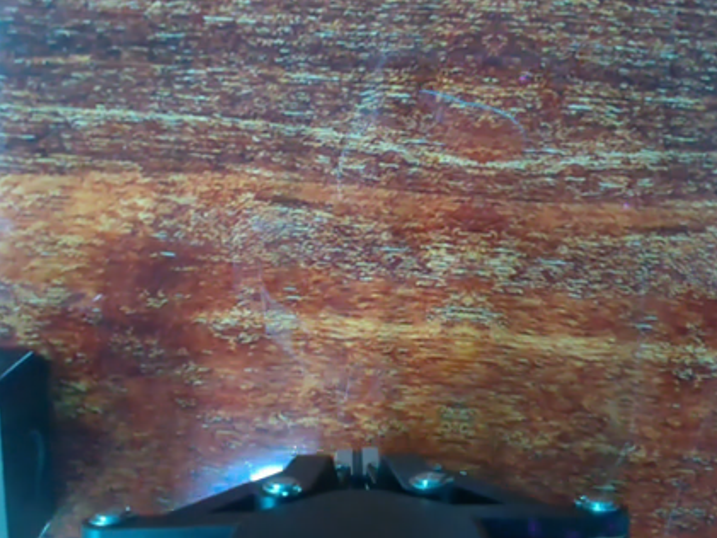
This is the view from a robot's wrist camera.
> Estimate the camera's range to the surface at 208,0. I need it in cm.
It's roughly 25cm from the lens.
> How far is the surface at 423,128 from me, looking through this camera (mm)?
The camera is 252mm from the surface at 423,128.
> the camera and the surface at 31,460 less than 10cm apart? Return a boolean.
false
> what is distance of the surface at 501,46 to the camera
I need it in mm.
244mm, roughly.
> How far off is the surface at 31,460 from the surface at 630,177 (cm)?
23cm or so.
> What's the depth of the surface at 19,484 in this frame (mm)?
Maybe 262mm.
